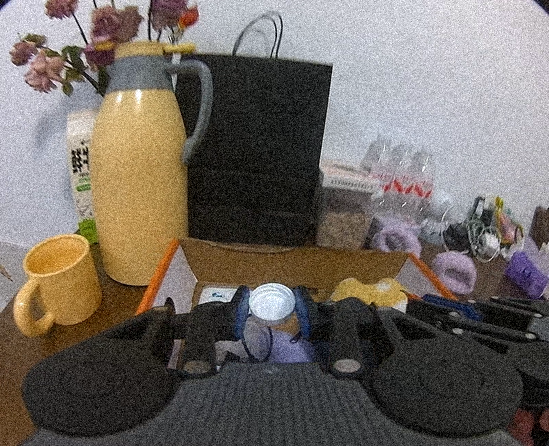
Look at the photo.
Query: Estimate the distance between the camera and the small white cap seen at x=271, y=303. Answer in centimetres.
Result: Roughly 12 cm
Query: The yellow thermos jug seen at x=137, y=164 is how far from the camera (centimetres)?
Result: Roughly 25 cm
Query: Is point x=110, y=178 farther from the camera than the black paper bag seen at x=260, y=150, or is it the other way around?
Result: The black paper bag seen at x=260, y=150
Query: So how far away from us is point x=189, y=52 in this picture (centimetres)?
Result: Roughly 24 cm
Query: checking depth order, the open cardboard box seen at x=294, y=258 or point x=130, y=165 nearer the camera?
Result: Point x=130, y=165
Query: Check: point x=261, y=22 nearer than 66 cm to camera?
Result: Yes
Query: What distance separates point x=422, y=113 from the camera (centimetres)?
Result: Roughly 49 cm
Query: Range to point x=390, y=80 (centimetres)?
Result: Roughly 45 cm
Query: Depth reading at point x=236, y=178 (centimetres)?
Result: Roughly 42 cm
